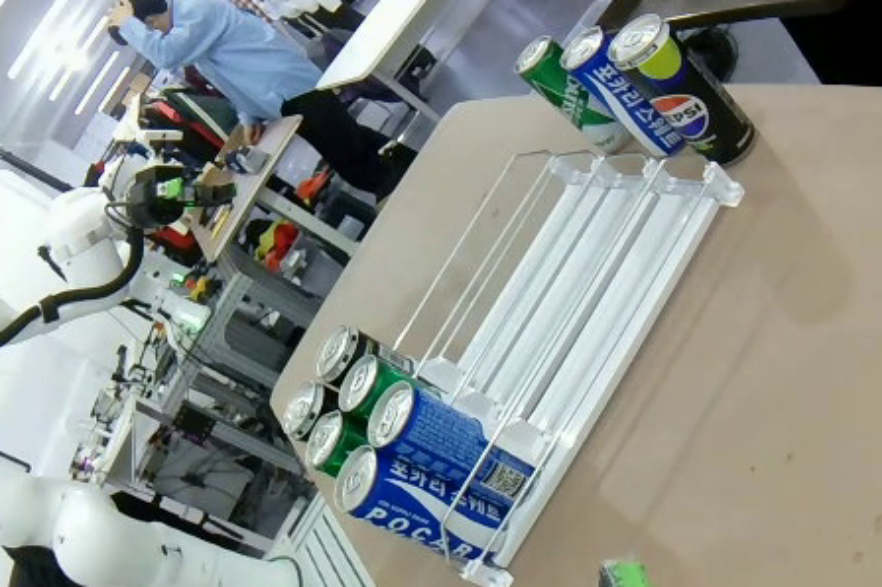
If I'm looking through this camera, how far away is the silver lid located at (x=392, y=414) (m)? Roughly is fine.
0.51 metres
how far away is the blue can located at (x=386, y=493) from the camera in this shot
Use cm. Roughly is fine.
50 centimetres
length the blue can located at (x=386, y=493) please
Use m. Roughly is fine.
0.12 metres
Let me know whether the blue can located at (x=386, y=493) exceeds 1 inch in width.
yes
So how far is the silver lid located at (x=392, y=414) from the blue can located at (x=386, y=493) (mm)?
56 millimetres
